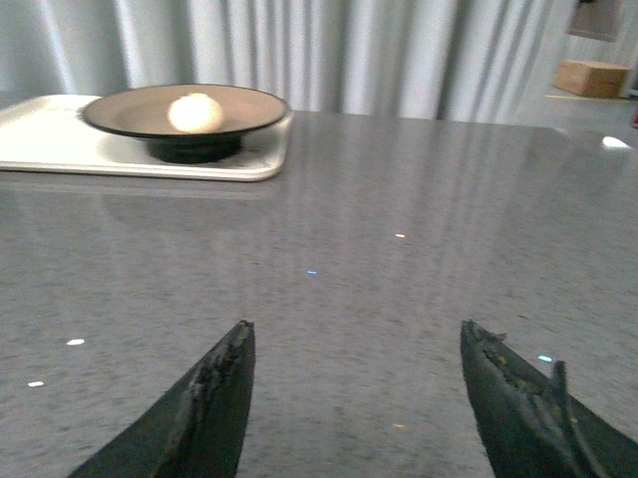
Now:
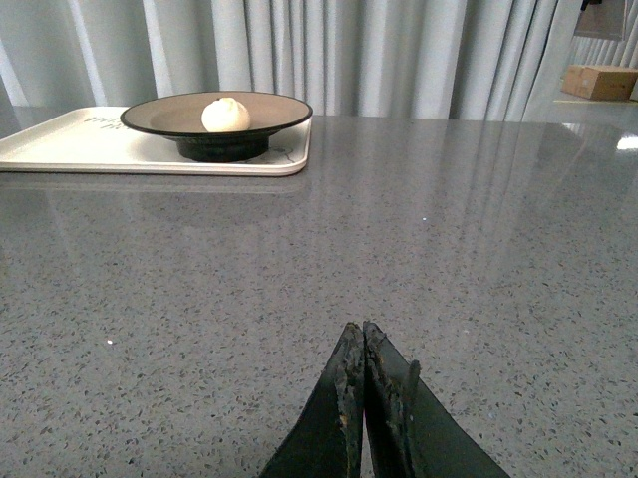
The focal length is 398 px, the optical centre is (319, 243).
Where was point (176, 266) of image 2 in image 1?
[130, 287]
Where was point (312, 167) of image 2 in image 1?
[290, 170]
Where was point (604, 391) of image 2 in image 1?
hidden
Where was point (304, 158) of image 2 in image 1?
[281, 162]
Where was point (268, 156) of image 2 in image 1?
[242, 158]
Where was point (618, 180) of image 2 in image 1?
[603, 192]
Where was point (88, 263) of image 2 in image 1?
[31, 282]
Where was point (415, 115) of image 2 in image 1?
[400, 113]
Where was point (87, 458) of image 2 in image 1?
out of view
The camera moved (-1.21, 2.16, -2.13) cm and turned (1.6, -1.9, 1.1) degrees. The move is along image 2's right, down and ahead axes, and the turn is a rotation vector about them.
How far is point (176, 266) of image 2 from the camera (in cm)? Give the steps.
In image 1: (130, 287)
Lens distortion: small
With the camera's turn undone = (130, 287) rotated by (-1.6, 1.9, -1.1) degrees = (146, 301)
Parallax in y = 301 − 266 = 35 px
Pixels from centre = 301 − 243 = 58 px
Depth = (focal length × move down − pixels from centre × move ahead) / parallax = (398 × 2.16 − 58 × (-2.13)) / 35 = (859.68 − (-123.54)) / 35 = 983.22 / 35 = 28.1 cm
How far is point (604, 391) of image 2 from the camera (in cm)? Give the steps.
In image 1: hidden, so can't triangulate
Depth ≈ 19.4 cm
